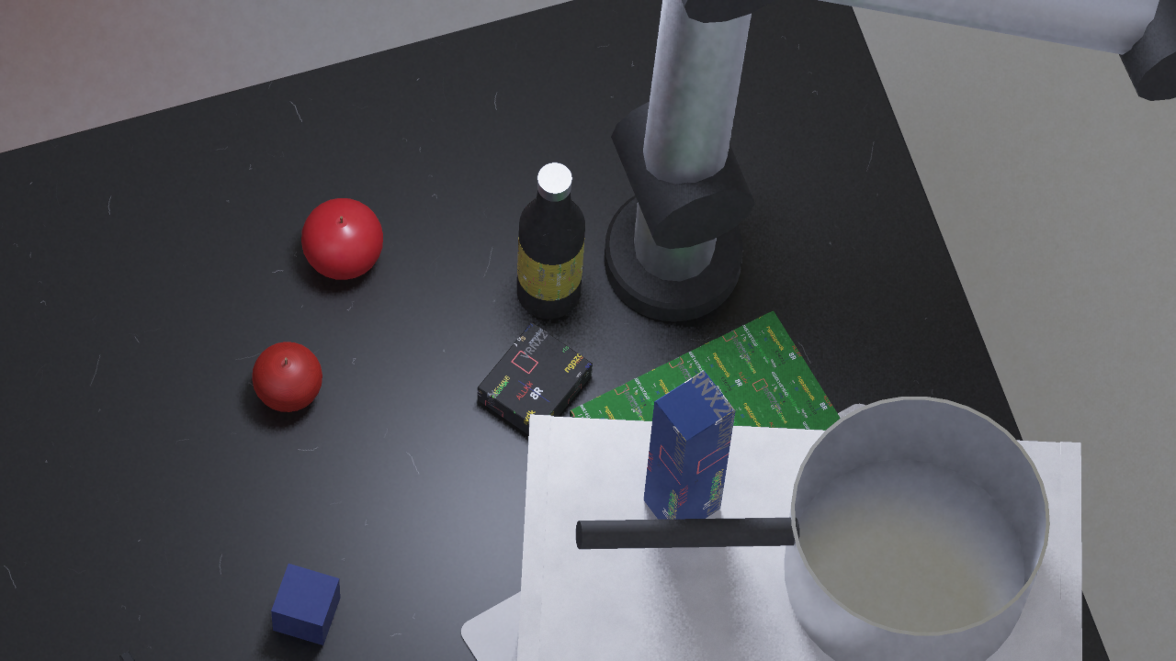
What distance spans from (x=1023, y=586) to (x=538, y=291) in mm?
817

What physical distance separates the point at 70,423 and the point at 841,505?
33.95 inches

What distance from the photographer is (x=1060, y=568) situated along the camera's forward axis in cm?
352.3

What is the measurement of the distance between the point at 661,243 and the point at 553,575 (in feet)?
1.811

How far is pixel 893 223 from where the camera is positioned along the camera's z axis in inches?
164.60

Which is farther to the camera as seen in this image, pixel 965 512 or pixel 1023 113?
pixel 1023 113

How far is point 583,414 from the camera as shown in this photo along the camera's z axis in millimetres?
4060

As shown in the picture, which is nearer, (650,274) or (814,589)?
(814,589)

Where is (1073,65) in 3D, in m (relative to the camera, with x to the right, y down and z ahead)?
(0.560, -0.306, 5.120)

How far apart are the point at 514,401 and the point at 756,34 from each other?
18.30 inches

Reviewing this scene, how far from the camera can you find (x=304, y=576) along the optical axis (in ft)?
12.992

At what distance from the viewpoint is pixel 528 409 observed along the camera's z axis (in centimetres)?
405.6

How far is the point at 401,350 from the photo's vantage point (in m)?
4.109

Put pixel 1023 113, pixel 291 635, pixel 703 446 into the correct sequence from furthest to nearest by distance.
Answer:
pixel 1023 113 > pixel 291 635 > pixel 703 446

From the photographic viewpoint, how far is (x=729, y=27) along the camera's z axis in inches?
144.92

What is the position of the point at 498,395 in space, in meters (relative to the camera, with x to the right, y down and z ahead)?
(-0.082, 0.059, 4.062)

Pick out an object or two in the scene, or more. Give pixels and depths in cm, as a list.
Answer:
- block (305, 604): 394.9 cm
- pot (892, 533): 352.6 cm

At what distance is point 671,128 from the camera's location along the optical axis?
384.8 centimetres
